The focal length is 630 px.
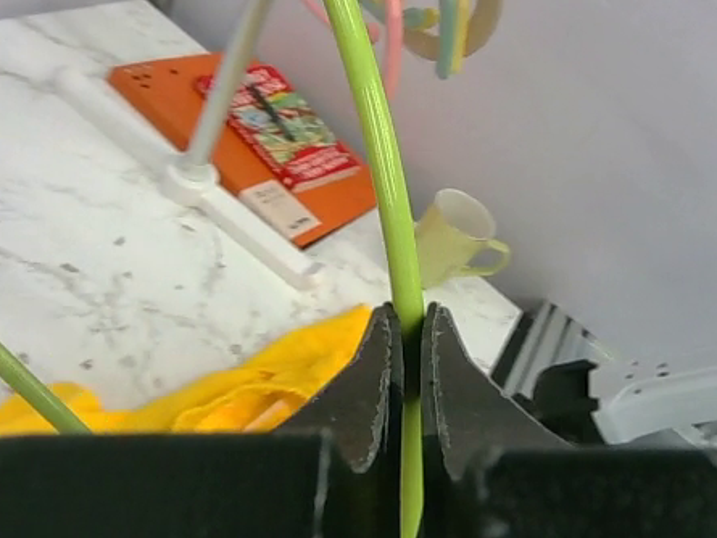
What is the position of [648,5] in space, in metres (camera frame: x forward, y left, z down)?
(0.666, -0.325, -0.296)

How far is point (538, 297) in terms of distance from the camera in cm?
91.0

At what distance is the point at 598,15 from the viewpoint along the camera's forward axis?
69.5 centimetres

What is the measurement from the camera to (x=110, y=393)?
0.535 metres

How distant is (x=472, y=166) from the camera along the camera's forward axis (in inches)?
33.85

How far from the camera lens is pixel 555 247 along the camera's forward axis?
0.860 metres

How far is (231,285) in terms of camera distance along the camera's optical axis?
66.1cm

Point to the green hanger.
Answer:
(366, 81)

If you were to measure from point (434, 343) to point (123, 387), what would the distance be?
479 mm

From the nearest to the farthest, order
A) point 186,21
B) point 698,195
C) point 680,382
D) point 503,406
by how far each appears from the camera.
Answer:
point 503,406 < point 680,382 < point 698,195 < point 186,21

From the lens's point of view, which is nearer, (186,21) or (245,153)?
(245,153)

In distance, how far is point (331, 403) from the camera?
0.303 feet

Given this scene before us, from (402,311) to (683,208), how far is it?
2.425 feet

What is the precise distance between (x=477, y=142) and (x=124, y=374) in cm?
52.6

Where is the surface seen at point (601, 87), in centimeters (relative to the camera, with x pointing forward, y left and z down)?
(73.1, -29.4, -22.0)

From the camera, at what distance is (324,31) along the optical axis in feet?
2.849

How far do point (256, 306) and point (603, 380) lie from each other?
34.5 cm

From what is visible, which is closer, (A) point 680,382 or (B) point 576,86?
(A) point 680,382
